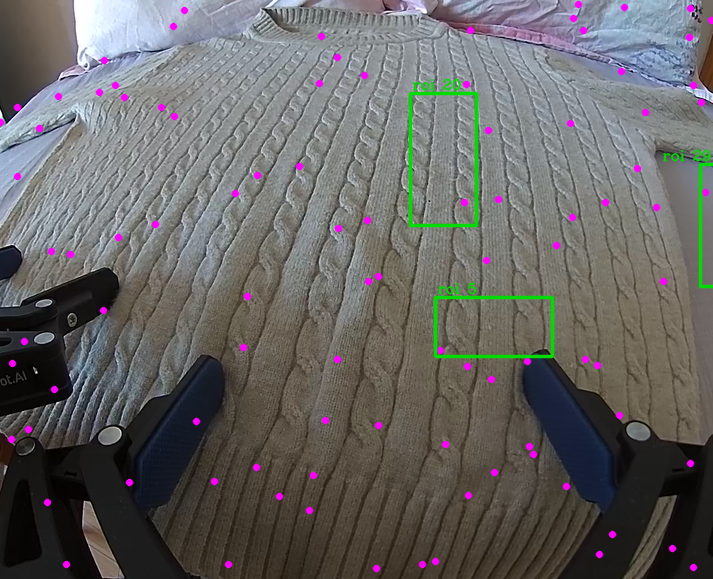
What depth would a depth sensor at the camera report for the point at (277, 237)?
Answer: Depth: 15.6 centimetres.
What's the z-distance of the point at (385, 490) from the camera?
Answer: The point at (385, 490) sits about 9.8 centimetres away.
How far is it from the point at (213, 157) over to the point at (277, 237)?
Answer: Roughly 8.6 centimetres.
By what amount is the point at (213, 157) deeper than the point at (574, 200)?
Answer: Roughly 3.4 centimetres.
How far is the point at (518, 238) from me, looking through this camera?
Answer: 15.0 centimetres or so.
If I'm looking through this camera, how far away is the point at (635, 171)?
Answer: Somewhere near 17.0 centimetres.
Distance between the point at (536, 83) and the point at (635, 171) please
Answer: roughly 12.1 centimetres
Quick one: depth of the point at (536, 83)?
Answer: Estimated at 23.6 centimetres.
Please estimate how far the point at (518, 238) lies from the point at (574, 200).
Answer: It comes to 4.9 centimetres.
